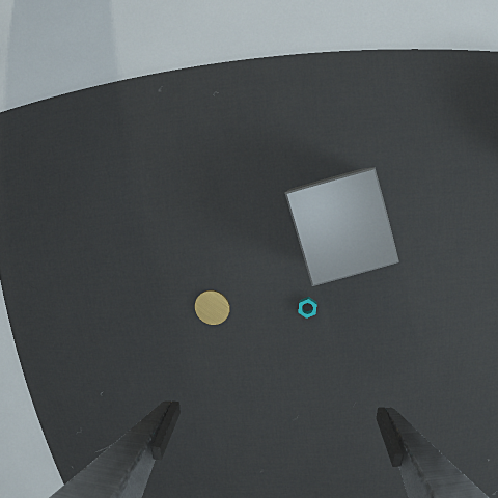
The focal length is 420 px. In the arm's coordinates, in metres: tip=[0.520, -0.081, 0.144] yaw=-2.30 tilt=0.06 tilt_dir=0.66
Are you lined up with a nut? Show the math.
Nut: at (307, 312)
Going straight down, the gripper lands at: (293, 302)
Gap right in the image ≈ 0.008 m
Gap up in the image ≈ -0.005 m
Image right, in the arm's axes = (cos(yaw), sin(yaw)) = (cos(-2.30), sin(-2.30)) = (-0.666, -0.746)
Image up, in the arm's axes = (-sin(yaw), cos(yaw)) = (0.746, -0.666)
Move = gap right × image right + gap up × image up = 0.008 × (-0.666, -0.746) + (-0.005) × (0.746, -0.666) = (-0.009, -0.003) m
Target = tip + move = (0.520, -0.081) + (-0.009, -0.003) = (0.511, -0.084) m
Length of the move = √((-0.009)² + (-0.003)²) = 0.009 m
Lined up (within 0.02 m)? 0.009 < 0.02, so yes
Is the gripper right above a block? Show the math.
Block: at (342, 225)
Going straight down, the gripper lands at: (293, 302)
Gap right in the image ≈ 0.022 m
Gap up in the image ≈ 0.049 m
Image right, in the arm's axes = (cos(yaw), sin(yaw)) = (cos(-2.30), sin(-2.30)) = (-0.666, -0.746)
Image up, in the arm's axes = (-sin(yaw), cos(yaw)) = (0.746, -0.666)
Move = gap right × image right + gap up × image up = 0.022 × (-0.666, -0.746) + 0.049 × (0.746, -0.666) = (0.022, -0.049) m
Target = tip + move = (0.520, -0.081) + (0.022, -0.049) = (0.542, -0.130) m
Length of the move = √(0.022² + (-0.049)²) = 0.054 m
Lined up (within 0.02 m)? 0.054 ≥ 0.02, so no
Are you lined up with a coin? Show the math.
Coin: at (212, 307)
Going straight down, the gripper lands at: (293, 302)
Gap right in the image ≈ -0.045 m
Gap up in the image ≈ -0.005 m
Image right, in the arm's axes = (cos(yaw), sin(yaw)) = (cos(-2.30), sin(-2.30)) = (-0.666, -0.746)
Image up, in the arm's axes = (-sin(yaw), cos(yaw)) = (0.746, -0.666)
Move = gap right × image right + gap up × image up = -0.045 × (-0.666, -0.746) + (-0.005) × (0.746, -0.666) = (0.026, 0.037) m
Target = tip + move = (0.520, -0.081) + (0.026, 0.037) = (0.546, -0.044) m
Length of the move = √(0.026² + 0.037²) = 0.045 m
Lined up (within 0.02 m)? 0.045 ≥ 0.02, so no
